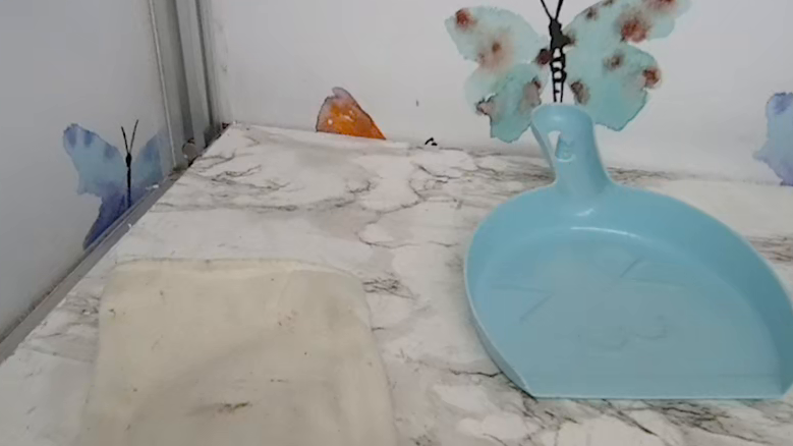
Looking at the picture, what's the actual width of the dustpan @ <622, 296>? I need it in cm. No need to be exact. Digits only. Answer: 14
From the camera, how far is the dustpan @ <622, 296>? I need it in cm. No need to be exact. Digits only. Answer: 34
